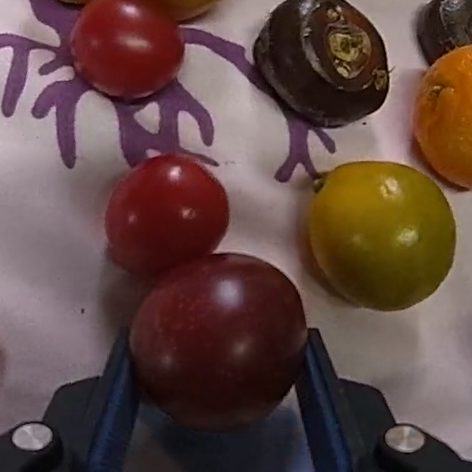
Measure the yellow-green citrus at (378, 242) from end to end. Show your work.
Actual span ~ 3.9 cm
Edge pixels: (372, 309), (387, 161)
Span in the image = sqrt((387 - 372)**2 + (309 - 161)**2) = 149 px
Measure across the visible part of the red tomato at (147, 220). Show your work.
Actual span ~ 3.1 cm
Edge pixels: (107, 240), (222, 185)
Span in the image = sqrt((222 - 107)**2 + (240 - 185)**2) = 127 px
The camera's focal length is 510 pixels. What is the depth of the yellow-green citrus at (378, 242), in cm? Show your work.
Distance = focal length * actual span / span in the image = 510 * 3.9 / 149 = 13.3 cm
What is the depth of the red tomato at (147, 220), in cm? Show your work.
Distance = focal length * actual span / span in the image = 510 * 3.1 / 127 = 12.4 cm
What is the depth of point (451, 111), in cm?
14.1
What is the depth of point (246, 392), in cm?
9.8
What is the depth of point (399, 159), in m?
0.164
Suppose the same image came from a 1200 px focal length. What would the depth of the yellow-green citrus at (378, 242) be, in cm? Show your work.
Distance = focal length * actual span / span in the image = 1200 * 3.9 / 149 = 31.4 cm
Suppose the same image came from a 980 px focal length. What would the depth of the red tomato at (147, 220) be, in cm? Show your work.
Distance = focal length * actual span / span in the image = 980 * 3.1 / 127 = 23.9 cm
